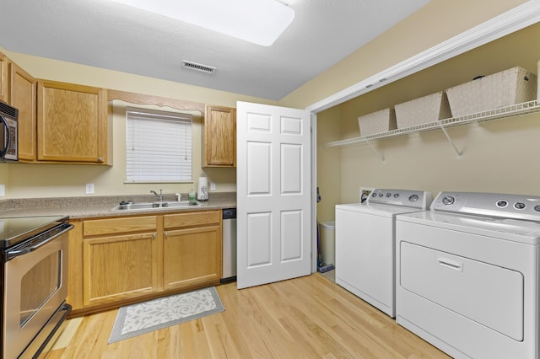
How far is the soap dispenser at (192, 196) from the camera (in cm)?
281.6
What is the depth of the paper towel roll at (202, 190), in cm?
285.4
